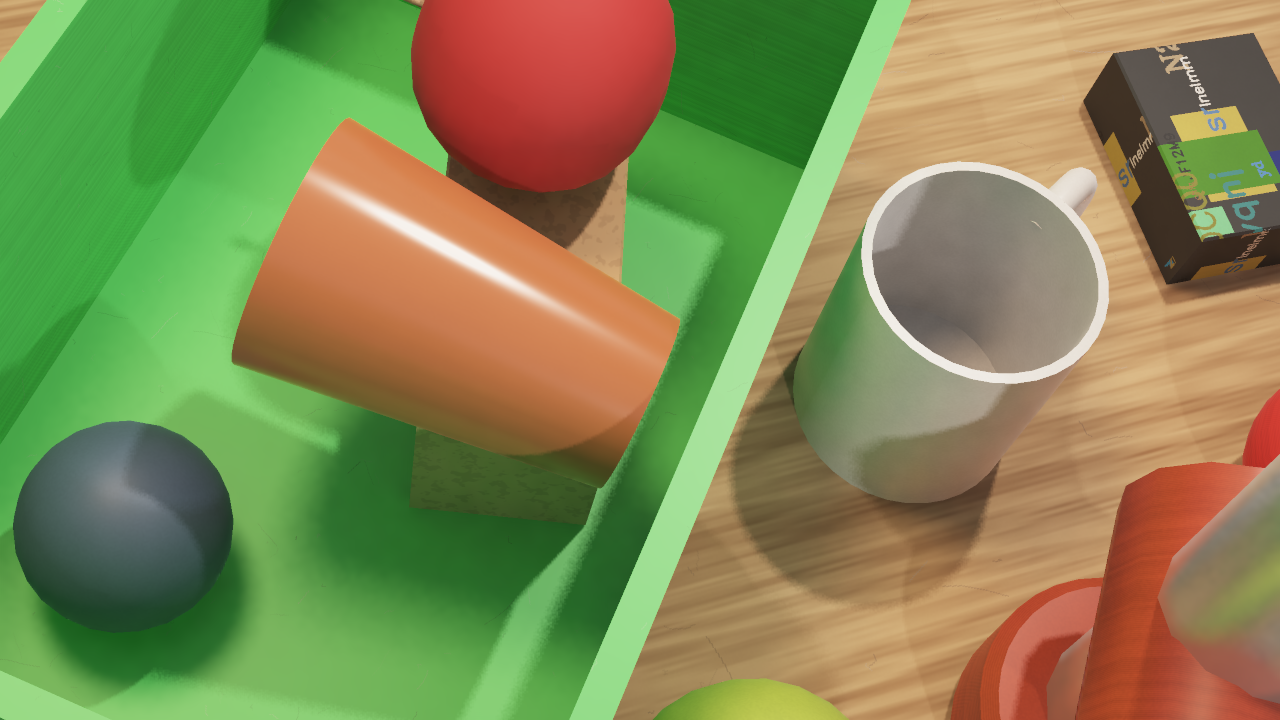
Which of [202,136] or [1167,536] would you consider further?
[202,136]

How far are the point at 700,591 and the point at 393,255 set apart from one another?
16.1 cm

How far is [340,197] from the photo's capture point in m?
0.419

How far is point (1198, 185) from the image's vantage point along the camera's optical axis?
0.587 metres

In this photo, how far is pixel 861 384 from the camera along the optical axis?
508mm

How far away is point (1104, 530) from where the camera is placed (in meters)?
0.556

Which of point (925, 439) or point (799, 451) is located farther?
point (799, 451)

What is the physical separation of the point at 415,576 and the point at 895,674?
5.68 inches

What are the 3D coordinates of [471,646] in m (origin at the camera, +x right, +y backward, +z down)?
(-0.048, -0.504, 0.082)

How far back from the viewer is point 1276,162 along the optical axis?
1.956 feet

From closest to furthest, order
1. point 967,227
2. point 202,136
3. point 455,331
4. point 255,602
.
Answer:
point 455,331, point 255,602, point 967,227, point 202,136

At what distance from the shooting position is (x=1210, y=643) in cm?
39.9

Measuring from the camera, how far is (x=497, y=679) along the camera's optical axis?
50.1 centimetres

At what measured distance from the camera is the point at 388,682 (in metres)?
0.496

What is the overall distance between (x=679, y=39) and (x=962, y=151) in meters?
0.115

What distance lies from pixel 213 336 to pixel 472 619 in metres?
0.119

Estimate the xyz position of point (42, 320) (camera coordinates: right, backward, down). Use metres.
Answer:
(-0.170, -0.503, -0.011)
